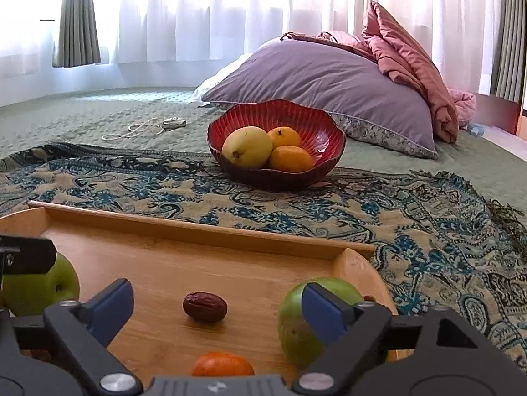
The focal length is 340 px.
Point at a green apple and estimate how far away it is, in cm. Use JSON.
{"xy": [302, 347], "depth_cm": 17.9}
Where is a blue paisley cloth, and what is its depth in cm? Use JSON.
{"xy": [444, 248], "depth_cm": 32.5}
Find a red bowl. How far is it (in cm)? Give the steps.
Position in the image: (322, 137)
Edges: (208, 145), (344, 145)
Size in pixels = 344 - 208 = 136 px
Physical size ~ 21.3 cm
Depth = focal length * physical size / size in pixels = 340 * 21.3 / 136 = 53.2 cm
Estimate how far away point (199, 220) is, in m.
0.39
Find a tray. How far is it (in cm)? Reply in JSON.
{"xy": [168, 261], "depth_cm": 30.2}
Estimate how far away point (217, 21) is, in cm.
146.7
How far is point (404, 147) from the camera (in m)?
0.71
